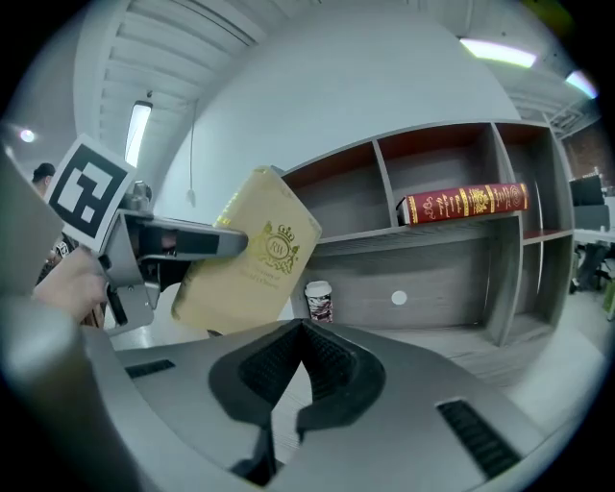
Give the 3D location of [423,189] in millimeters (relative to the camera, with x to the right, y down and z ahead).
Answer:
(327, -158, 333)

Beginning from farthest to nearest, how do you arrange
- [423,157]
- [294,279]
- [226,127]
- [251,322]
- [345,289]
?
[226,127]
[345,289]
[423,157]
[294,279]
[251,322]

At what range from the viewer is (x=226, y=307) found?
160 millimetres

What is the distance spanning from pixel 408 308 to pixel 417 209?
1.184 ft

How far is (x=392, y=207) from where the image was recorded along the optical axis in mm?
276

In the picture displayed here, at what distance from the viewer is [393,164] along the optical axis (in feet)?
1.183

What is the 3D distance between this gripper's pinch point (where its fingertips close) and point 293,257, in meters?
0.119

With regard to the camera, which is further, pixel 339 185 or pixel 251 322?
pixel 339 185

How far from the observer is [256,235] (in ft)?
0.569

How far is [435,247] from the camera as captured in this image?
1.119 ft

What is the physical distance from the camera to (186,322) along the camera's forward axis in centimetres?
13.0

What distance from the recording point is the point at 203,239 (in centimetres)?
11.4

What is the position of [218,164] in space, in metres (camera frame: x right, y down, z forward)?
(-0.568, -0.517, 0.773)

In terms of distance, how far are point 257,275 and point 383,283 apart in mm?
408

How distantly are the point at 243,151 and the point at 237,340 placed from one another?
2.821 ft

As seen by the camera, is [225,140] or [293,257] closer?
[293,257]

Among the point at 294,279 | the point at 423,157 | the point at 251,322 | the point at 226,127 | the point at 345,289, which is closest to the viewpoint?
the point at 251,322

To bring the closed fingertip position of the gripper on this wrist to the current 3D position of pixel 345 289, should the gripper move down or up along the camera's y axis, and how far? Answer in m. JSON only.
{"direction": "down", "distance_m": 0.103}

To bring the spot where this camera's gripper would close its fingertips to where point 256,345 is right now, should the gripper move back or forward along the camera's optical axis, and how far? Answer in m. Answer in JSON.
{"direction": "back", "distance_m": 0.040}

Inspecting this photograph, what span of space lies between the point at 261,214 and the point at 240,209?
0.089 ft

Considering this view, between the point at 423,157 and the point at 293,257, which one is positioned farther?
the point at 423,157

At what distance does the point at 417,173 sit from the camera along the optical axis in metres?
0.332

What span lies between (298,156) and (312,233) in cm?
43.1

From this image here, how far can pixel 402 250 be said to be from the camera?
15.41 inches

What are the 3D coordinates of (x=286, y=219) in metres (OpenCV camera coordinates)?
(-0.029, -0.037, 0.200)

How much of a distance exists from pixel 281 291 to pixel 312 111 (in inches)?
25.76

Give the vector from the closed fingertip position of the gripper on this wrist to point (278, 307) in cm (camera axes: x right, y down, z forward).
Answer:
(-3.8, 4.3, 10.5)
